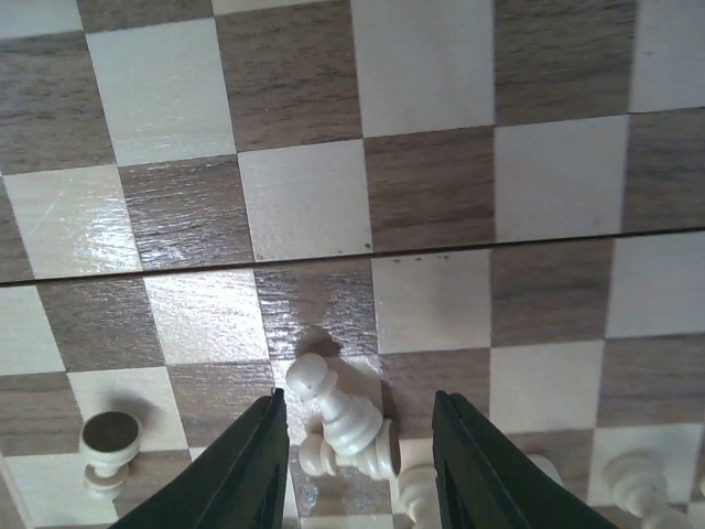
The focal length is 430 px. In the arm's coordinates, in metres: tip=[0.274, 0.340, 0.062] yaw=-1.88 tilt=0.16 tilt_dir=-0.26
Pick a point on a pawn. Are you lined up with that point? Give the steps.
Pawn: pixel (350, 416)
Going straight down, the gripper lands at: (360, 358)
Offset right in the image ≈ -0.002 m
Offset up in the image ≈ -0.010 m
Image right, in the arm's axes = (cos(yaw), sin(yaw)) = (cos(-1.88), sin(-1.88)) = (-0.304, -0.953)
Image up, in the arm's axes = (-sin(yaw), cos(yaw)) = (0.953, -0.304)
Move = offset right × image right + offset up × image up = -0.002 × (-0.304, -0.953) + (-0.010) × (0.953, -0.304) = (-0.009, 0.005) m
Target = tip + move = (0.274, 0.340) + (-0.009, 0.005) = (0.265, 0.345) m
Distance to move = √((-0.009)² + 0.005²) = 0.010 m
Lined up (within 0.02 m)? 0.010 < 0.02, so yes
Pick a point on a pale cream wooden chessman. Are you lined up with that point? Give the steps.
Pale cream wooden chessman: pixel (635, 479)
Going straight down, the gripper lands at: (360, 358)
Offset right in the image ≈ 0.079 m
Offset up in the image ≈ -0.036 m
Image right, in the arm's axes = (cos(yaw), sin(yaw)) = (cos(-1.88), sin(-1.88)) = (-0.304, -0.953)
Image up, in the arm's axes = (-sin(yaw), cos(yaw)) = (0.953, -0.304)
Move = offset right × image right + offset up × image up = 0.079 × (-0.304, -0.953) + (-0.036) × (0.953, -0.304) = (-0.058, -0.064) m
Target = tip + move = (0.274, 0.340) + (-0.058, -0.064) = (0.216, 0.276) m
Distance to move = √((-0.058)² + (-0.064)²) = 0.086 m
Lined up (within 0.02 m)? 0.086 ≥ 0.02, so no
